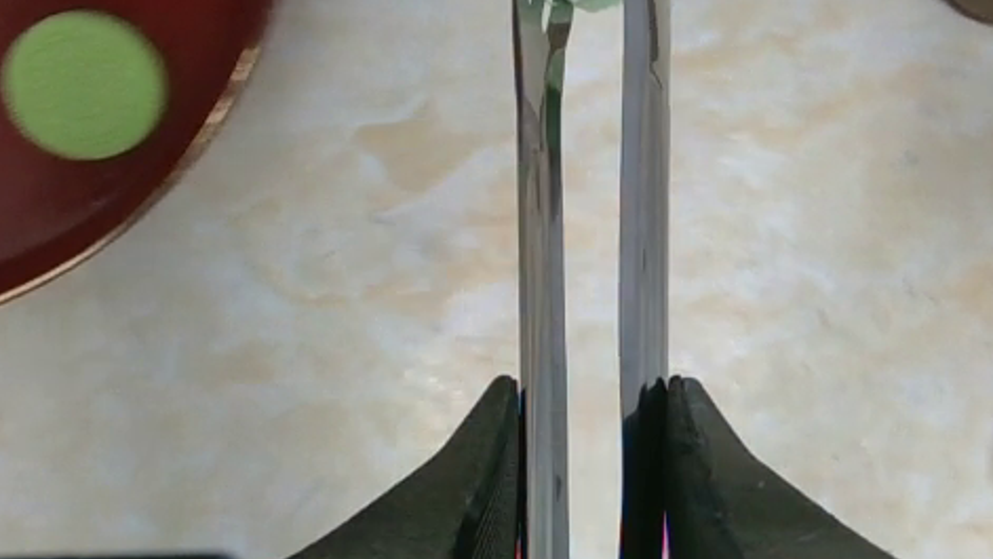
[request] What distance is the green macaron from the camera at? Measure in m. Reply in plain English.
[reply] The green macaron sits 0.280 metres from the camera.
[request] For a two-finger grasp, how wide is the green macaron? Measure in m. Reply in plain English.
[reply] The width of the green macaron is 0.047 metres.
